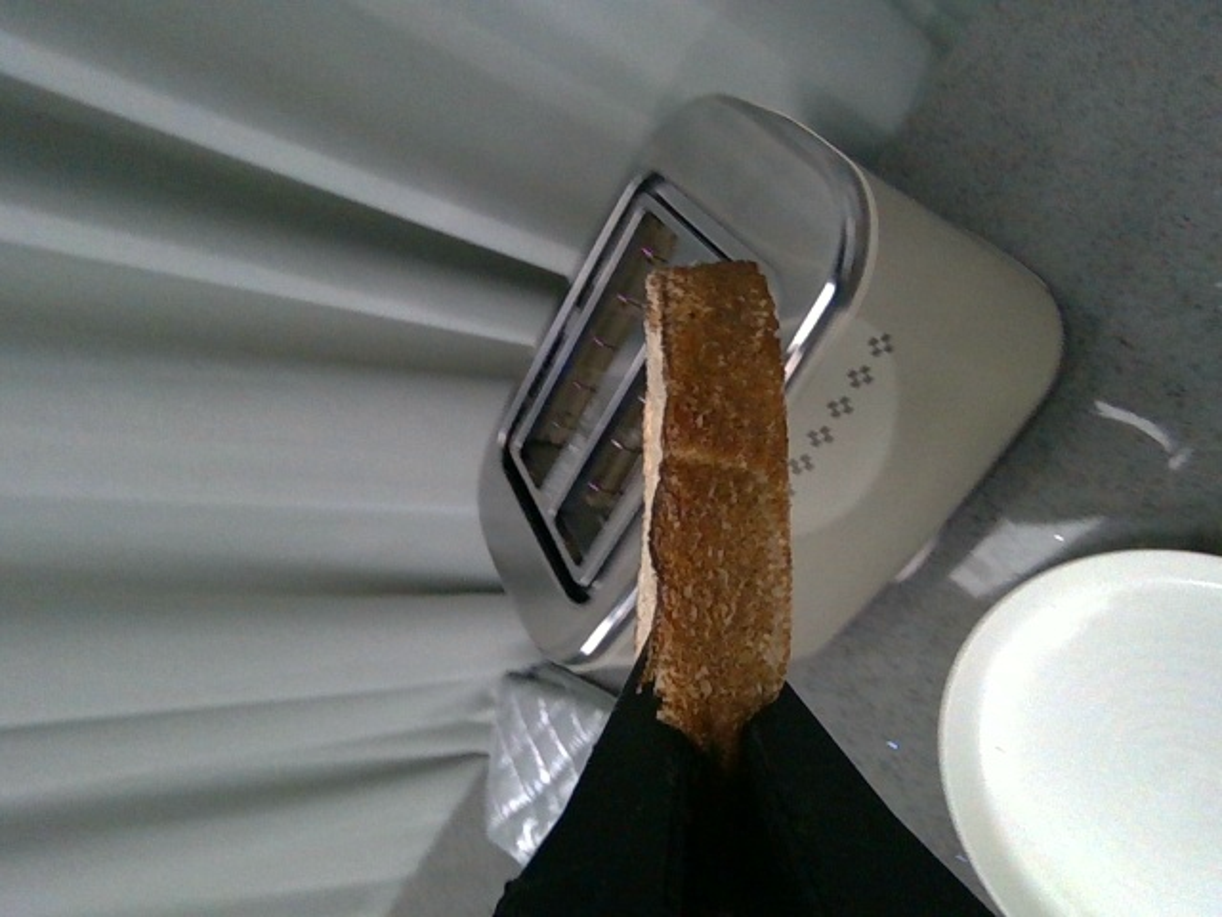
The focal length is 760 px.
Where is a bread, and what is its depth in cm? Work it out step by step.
Position in the image: (715, 591)
Opposite edges: (715, 264), (715, 753)
Size in the image = 753 - 264 = 489 px
Actual size ≈ 5.5 cm
Distance from the camera = focal length * actual size / size in the image = 760 * 5.5 / 489 = 8.5 cm
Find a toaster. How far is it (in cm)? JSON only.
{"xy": [919, 335], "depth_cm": 27.8}
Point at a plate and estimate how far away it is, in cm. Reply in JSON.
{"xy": [1079, 730], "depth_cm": 33.3}
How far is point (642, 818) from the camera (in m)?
0.065
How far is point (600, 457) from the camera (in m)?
0.340
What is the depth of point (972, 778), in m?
0.359
